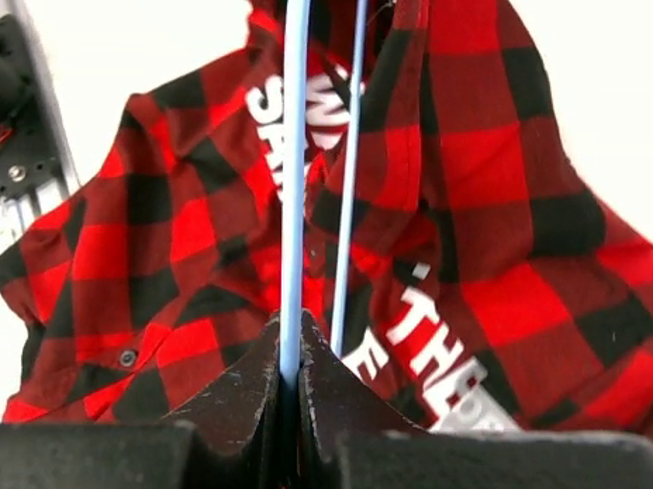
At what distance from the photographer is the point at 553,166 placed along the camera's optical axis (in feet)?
0.96

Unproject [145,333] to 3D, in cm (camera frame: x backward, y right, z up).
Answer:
(-38.8, -12.9, -6.4)

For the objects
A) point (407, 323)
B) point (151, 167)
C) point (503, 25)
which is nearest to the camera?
point (503, 25)

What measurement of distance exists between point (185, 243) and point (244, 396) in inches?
13.16

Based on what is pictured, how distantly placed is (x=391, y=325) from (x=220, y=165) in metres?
0.17

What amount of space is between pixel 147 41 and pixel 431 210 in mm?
338

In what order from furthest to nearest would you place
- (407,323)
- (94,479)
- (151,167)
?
(151,167), (407,323), (94,479)

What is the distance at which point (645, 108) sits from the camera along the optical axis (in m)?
0.37

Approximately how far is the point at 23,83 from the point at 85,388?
0.959 feet

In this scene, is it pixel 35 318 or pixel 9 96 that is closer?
pixel 35 318

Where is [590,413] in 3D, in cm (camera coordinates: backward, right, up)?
(-26.9, 12.7, -8.2)

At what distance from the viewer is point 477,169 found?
28.8 cm

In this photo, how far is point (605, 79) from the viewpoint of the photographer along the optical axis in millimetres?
378

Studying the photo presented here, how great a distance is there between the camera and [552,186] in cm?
29.3

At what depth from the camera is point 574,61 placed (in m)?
0.39

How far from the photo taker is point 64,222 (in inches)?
17.18

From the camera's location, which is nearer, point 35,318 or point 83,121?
point 35,318

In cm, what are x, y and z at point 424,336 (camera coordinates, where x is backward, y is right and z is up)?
(-31.3, 5.5, -5.2)

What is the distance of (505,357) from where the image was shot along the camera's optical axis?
29.2cm

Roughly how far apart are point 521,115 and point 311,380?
235mm

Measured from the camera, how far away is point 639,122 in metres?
0.36

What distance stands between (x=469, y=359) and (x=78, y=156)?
1.211 ft
